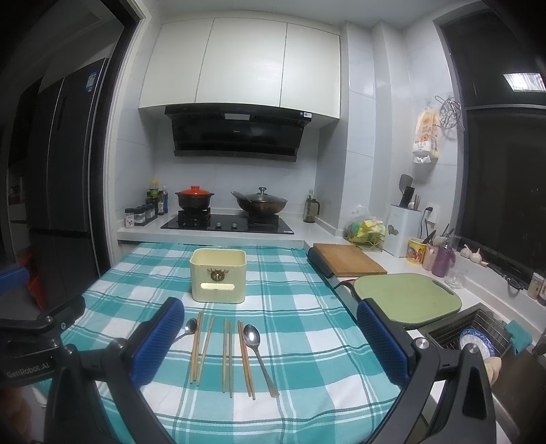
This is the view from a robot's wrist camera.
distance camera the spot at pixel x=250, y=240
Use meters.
Around 1.040 meters

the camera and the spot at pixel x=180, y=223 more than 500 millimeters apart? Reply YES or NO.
YES

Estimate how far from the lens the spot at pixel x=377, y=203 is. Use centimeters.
Around 107.0 centimeters

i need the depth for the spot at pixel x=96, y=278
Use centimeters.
Around 91.2 centimeters

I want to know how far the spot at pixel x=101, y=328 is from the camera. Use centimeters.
Around 36.6 centimeters

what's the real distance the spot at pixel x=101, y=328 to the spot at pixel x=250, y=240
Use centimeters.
Around 78.2 centimeters

